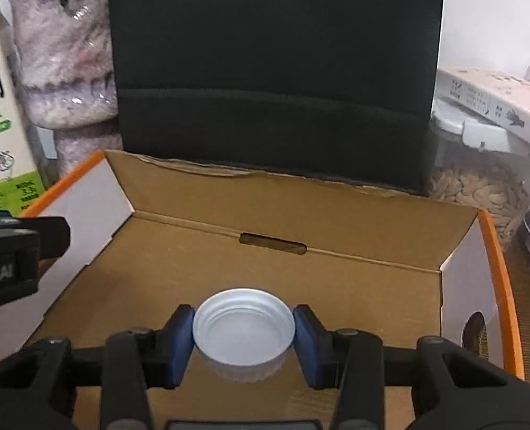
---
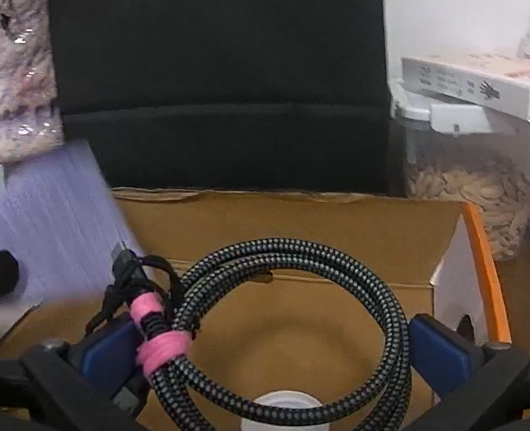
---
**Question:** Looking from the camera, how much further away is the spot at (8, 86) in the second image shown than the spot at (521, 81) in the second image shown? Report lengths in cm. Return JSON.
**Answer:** {"result_cm": 9.8}

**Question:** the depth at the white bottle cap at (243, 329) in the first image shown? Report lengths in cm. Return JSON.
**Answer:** {"result_cm": 13.7}

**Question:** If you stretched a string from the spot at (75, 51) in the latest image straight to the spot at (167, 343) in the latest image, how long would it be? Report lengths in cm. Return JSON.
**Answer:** {"result_cm": 27.4}

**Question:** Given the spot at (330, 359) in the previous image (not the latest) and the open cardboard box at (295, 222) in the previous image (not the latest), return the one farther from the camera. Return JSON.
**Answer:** {"result": "open cardboard box at (295, 222) in the previous image (not the latest)"}

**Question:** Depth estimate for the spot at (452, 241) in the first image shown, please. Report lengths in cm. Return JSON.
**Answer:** {"result_cm": 28.0}

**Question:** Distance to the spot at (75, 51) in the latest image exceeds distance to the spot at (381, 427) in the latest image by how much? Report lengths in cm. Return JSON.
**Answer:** {"result_cm": 19.5}

